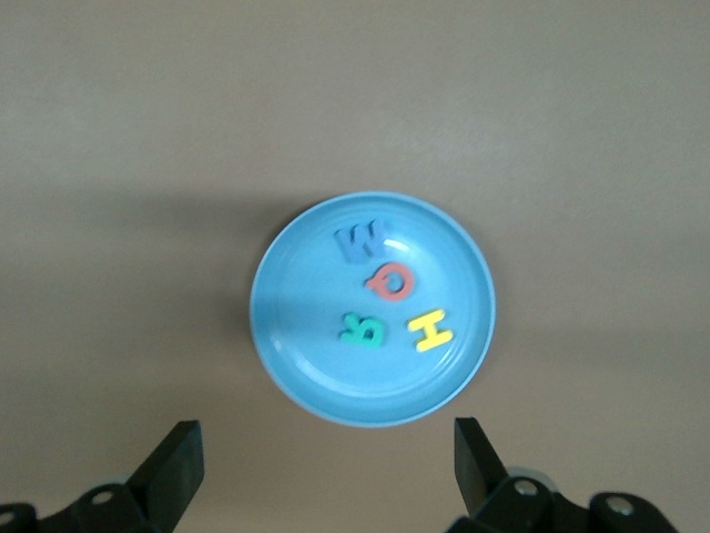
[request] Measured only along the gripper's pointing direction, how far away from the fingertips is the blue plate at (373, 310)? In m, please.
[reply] 0.204 m.
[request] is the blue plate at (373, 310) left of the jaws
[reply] Nope.
